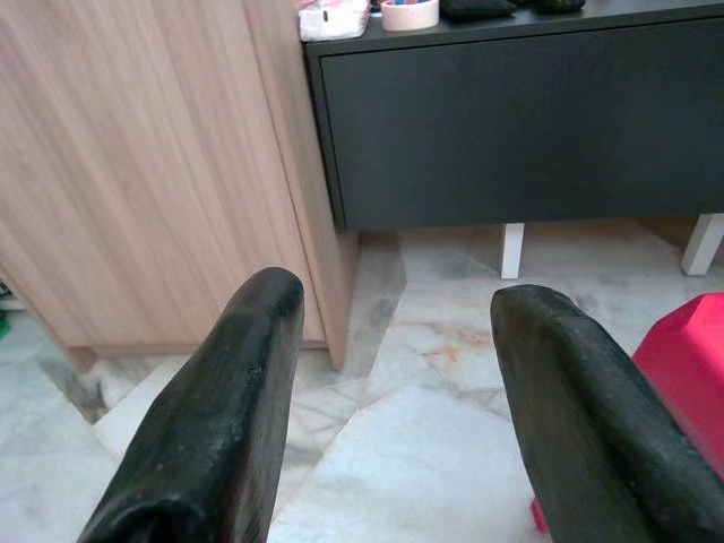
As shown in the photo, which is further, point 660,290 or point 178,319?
point 660,290

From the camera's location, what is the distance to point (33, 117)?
24.44 inches

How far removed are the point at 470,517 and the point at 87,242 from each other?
74.3 cm

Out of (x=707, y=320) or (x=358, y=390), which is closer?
(x=707, y=320)

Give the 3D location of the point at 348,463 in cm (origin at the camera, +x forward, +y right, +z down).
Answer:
(75.8, -3.2, 32.1)

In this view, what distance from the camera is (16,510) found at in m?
0.749

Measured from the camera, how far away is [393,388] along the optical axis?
34.05 inches

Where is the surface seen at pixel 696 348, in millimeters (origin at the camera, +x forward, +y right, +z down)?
(340, 244, 60)

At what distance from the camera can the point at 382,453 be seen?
766 millimetres

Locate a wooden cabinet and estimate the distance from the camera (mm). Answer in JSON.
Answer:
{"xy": [146, 158], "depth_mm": 651}

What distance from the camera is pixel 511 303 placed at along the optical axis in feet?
0.319

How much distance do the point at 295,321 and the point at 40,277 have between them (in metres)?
0.911

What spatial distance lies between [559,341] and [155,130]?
2.184ft

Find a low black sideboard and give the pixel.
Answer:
(509, 125)

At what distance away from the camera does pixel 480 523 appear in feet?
2.187

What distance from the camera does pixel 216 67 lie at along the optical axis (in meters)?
0.563

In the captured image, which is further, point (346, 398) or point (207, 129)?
point (346, 398)

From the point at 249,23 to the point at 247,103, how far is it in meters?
0.096

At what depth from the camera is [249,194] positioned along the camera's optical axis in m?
0.676
